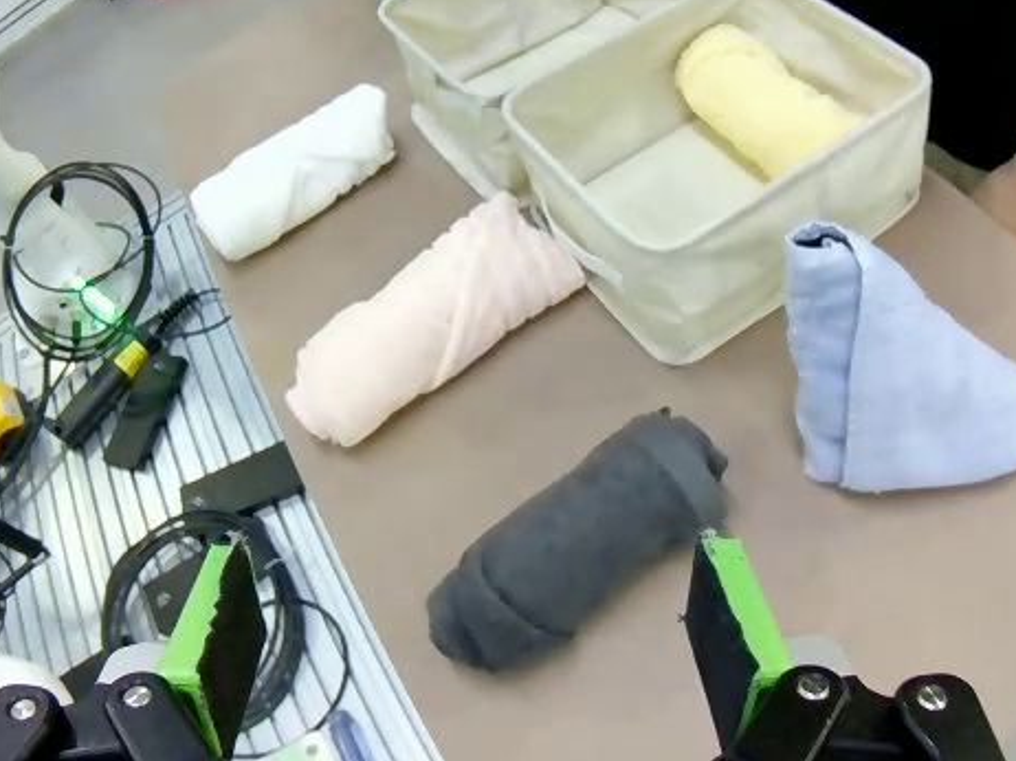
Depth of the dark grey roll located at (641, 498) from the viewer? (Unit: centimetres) Close to 46 centimetres.
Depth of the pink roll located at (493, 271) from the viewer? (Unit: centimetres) Close to 61 centimetres.
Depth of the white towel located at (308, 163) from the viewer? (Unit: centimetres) Close to 75 centimetres.
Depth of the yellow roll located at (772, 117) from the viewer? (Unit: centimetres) Close to 60 centimetres.
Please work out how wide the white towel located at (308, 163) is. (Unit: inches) Approximately 3 inches.
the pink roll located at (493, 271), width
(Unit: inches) Best guess: 3 inches.
